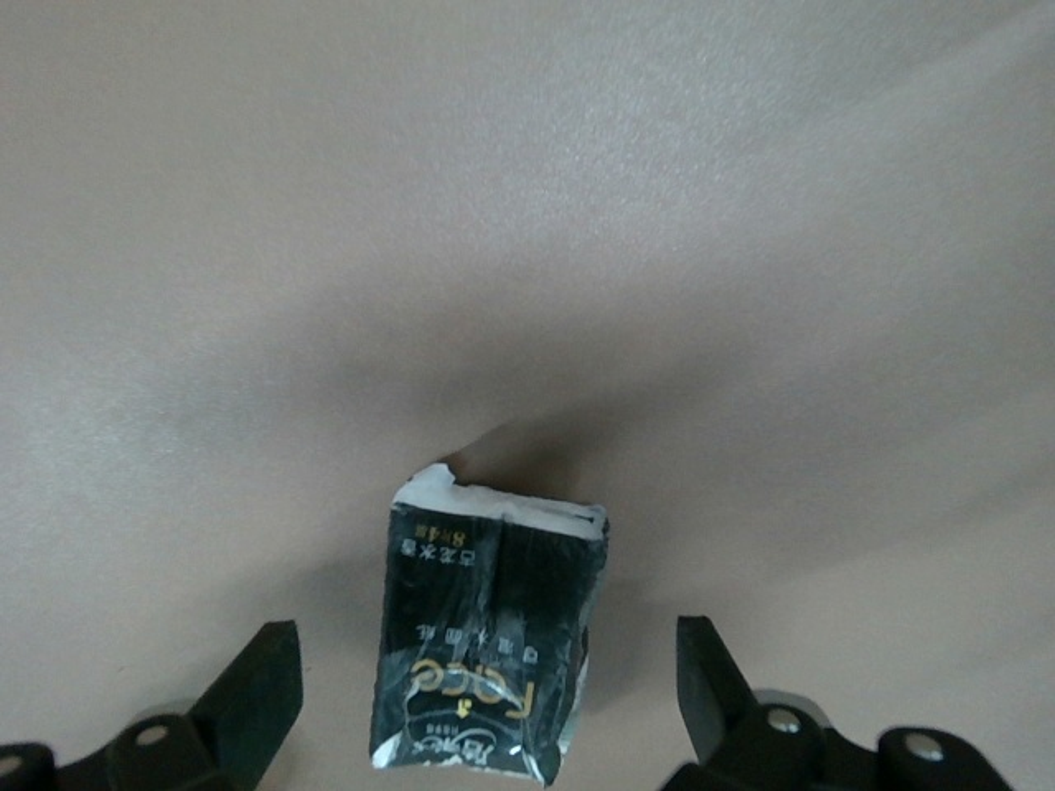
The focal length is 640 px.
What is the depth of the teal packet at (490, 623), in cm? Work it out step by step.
Physical size ≈ 5.0 cm
Opposite edges: (383, 613), (585, 633)
Size in pixels = √((585 − 383)² + (633 − 613)²) = 203 px
Depth = focal length × physical size / size in pixels = 640 × 5.0 / 203 = 15.8 cm
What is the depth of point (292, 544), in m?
0.181
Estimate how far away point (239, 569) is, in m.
0.184
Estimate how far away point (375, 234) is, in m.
0.160
